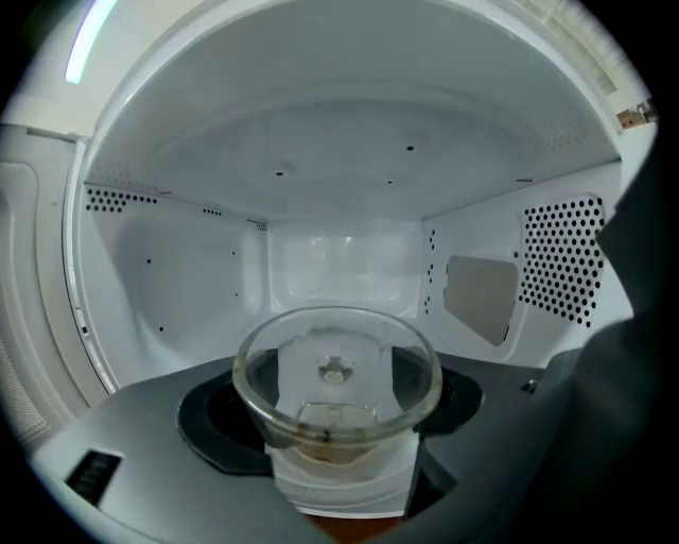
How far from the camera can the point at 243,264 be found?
0.243m

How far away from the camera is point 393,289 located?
0.964ft

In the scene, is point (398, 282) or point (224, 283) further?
point (398, 282)

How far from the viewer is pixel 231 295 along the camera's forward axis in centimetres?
21.2

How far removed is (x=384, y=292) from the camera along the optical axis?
0.295 m

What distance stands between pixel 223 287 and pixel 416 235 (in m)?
0.328

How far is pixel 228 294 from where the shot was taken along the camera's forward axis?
20.6 centimetres

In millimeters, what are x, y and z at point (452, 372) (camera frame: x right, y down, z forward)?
(48, 44, 52)

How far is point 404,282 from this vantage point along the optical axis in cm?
29.1

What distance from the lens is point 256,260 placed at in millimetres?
265

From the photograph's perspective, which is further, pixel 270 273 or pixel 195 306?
pixel 270 273

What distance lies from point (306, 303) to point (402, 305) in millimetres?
187

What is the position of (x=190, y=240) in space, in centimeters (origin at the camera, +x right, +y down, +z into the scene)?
(-16.9, -3.3, 14.2)

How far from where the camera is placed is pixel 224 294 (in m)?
0.198

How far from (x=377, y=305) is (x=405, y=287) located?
0.065m

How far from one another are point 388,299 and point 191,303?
0.305 metres
